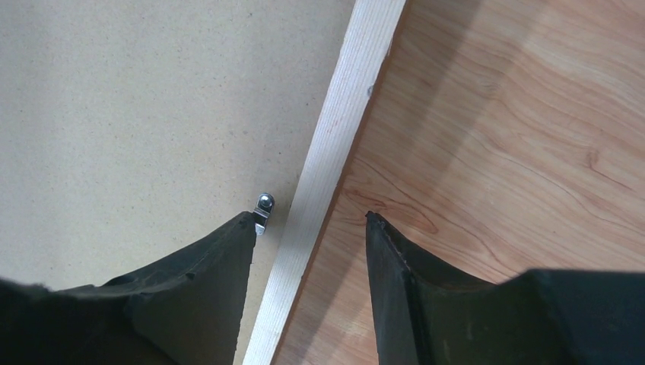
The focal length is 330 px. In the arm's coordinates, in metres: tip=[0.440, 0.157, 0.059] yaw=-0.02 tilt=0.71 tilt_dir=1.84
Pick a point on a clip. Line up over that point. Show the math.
Clip: pixel (262, 205)
Where the gripper would land: (306, 220)
Error right in the image ~ -0.024 m
Error up in the image ~ 0.004 m
Image right, in the arm's axes = (cos(yaw), sin(yaw)) = (cos(-0.02), sin(-0.02)) = (1.000, -0.020)
Image up, in the arm's axes = (-sin(yaw), cos(yaw)) = (0.020, 1.000)
Move = error right * image right + error up * image up = -0.024 * (1.000, -0.020) + 0.004 * (0.020, 1.000) = (-0.024, 0.004) m
New position = tip + move = (0.440, 0.157) + (-0.024, 0.004) = (0.416, 0.161) m
Length of the move = sqrt((-0.024)**2 + 0.004**2) = 0.024 m
Lined up before the move (within 0.02 m)? 0.024 >= 0.02, so no
